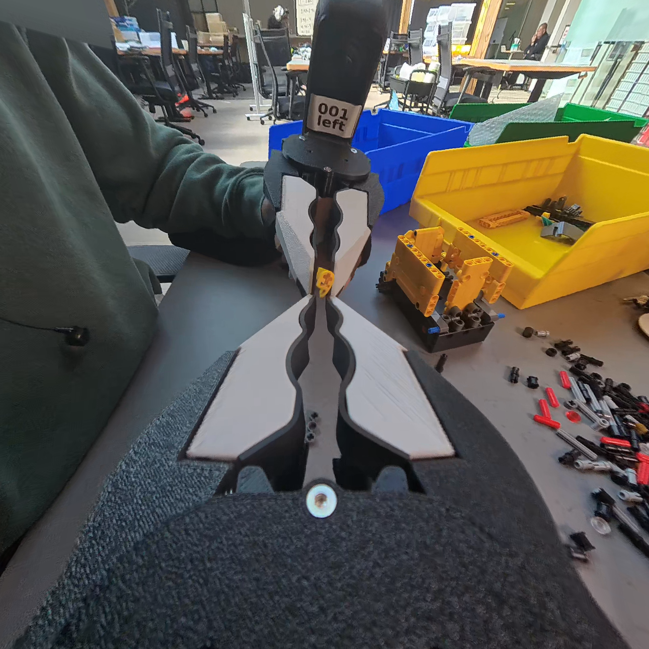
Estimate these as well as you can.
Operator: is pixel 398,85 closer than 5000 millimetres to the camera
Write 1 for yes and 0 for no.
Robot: 1
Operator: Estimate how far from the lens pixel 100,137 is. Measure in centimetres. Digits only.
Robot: 27.3
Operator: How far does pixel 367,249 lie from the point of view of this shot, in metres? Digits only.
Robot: 0.252
